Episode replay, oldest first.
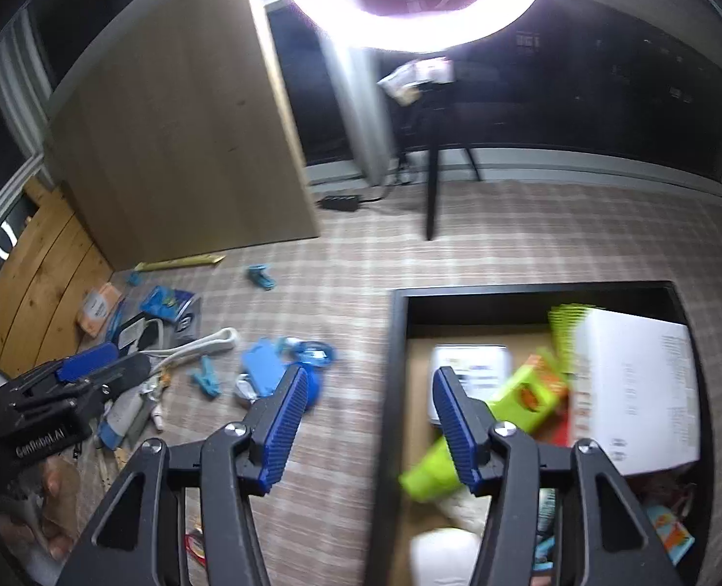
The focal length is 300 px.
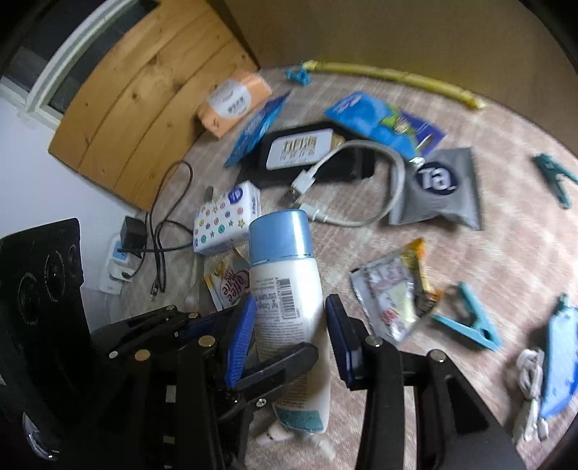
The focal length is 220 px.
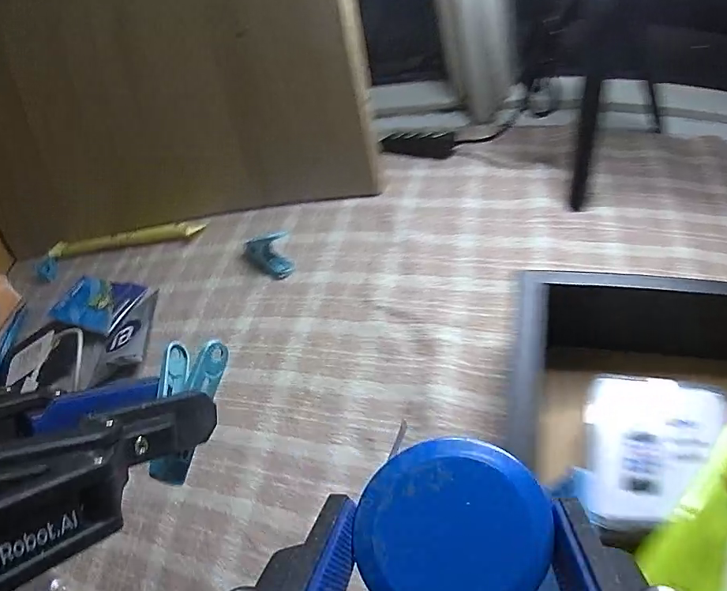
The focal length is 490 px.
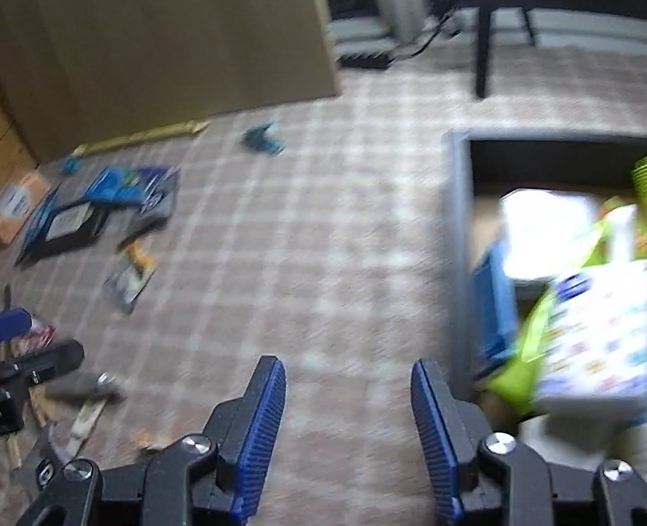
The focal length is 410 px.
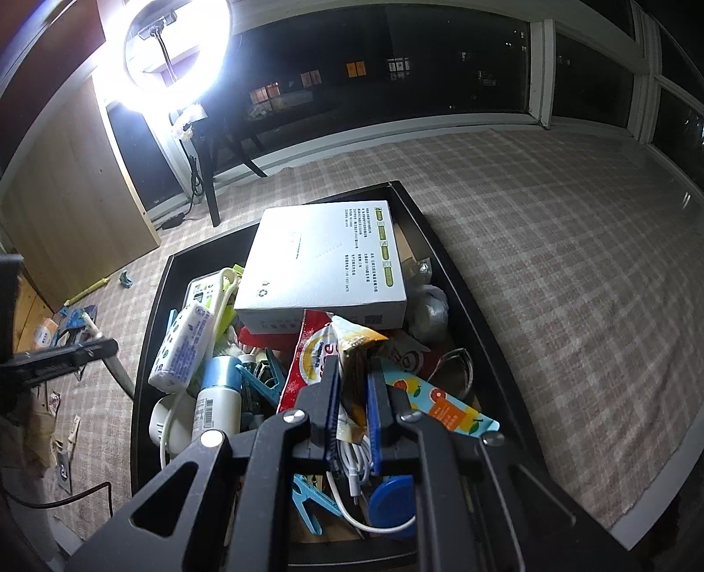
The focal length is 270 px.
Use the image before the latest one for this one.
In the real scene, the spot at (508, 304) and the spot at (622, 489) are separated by 0.159 meters, point to point.
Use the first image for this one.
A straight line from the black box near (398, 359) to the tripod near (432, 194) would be 0.204 meters long.
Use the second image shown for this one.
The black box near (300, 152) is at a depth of 0.198 meters.
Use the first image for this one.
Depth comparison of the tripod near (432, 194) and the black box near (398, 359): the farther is the tripod.
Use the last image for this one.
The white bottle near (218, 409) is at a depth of 0.157 meters.
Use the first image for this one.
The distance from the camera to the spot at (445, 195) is 0.402 meters.
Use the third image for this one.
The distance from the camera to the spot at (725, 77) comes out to 0.344 meters.
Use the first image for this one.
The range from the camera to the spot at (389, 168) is 0.449 meters.
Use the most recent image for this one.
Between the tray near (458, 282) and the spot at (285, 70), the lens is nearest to the tray near (458, 282).
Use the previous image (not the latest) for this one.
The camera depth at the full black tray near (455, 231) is 0.232 meters.
